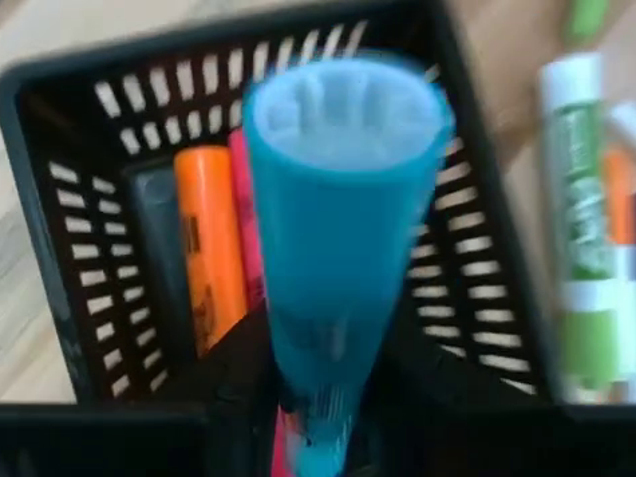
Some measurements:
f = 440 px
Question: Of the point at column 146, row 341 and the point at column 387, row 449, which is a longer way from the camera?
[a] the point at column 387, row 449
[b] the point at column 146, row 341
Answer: b

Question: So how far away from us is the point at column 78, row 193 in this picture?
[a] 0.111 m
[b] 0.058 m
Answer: a

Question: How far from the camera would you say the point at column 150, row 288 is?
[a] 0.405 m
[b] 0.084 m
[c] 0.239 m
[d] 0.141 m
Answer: d

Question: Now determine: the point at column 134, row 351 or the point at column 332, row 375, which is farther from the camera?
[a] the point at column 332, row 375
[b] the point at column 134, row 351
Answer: b

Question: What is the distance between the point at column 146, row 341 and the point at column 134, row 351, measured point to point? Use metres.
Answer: 0.011 m

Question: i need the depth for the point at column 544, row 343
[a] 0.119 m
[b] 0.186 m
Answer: a

